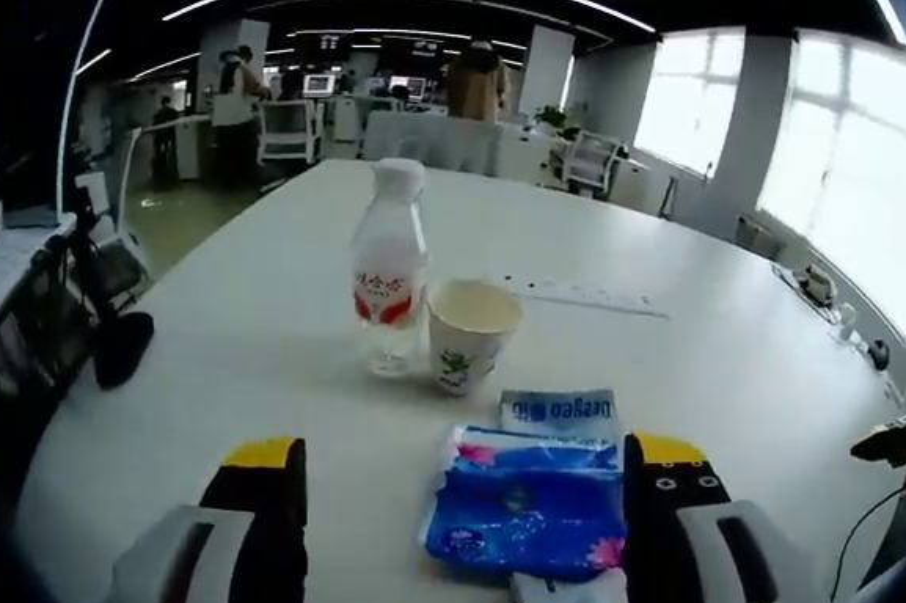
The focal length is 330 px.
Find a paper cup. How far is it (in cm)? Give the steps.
Location: (474, 314)
Opposite edges: (474, 281), (474, 388)
Size in pixels = 388 - 281 = 107 px
Physical size: about 8.7 cm
Distance = focal length * physical size / size in pixels = 330 * 8.7 / 107 = 26.8 cm
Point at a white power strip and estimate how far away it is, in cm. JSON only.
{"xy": [555, 291], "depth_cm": 44.6}
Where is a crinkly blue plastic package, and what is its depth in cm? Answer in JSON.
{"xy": [526, 503], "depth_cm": 16.6}
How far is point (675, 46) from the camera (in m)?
2.64
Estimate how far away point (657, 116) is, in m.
3.25
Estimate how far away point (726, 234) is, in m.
2.22
